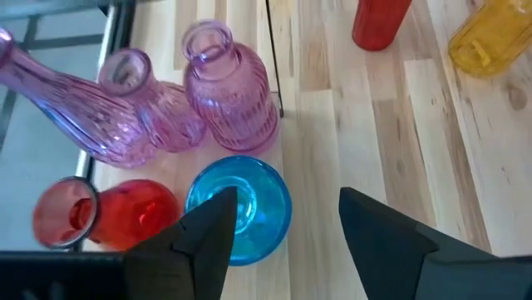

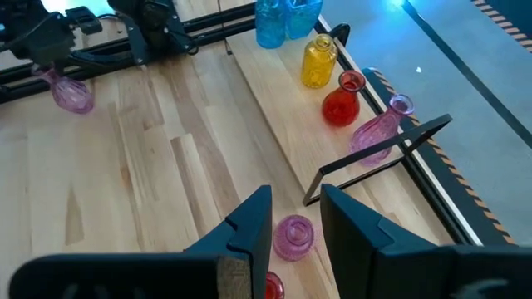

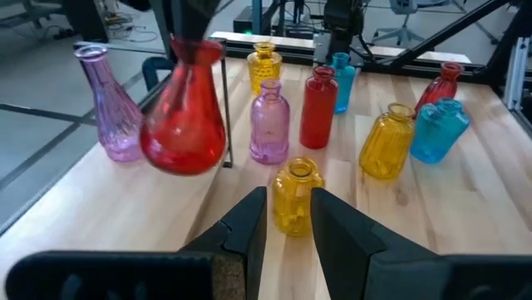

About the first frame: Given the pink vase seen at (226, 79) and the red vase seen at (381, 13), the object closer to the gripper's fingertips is the pink vase.
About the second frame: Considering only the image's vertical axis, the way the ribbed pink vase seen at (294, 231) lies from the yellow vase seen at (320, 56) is down.
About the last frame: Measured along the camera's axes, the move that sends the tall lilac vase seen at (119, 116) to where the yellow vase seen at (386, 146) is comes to 360 mm to the right, 38 mm down and 36 mm forward.
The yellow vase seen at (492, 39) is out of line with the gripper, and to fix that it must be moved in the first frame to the left.
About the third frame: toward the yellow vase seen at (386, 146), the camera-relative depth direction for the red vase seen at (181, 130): farther
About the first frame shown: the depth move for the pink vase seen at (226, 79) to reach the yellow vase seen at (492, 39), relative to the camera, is farther
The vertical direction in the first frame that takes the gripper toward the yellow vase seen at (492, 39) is up.
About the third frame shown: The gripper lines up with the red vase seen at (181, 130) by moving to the left.
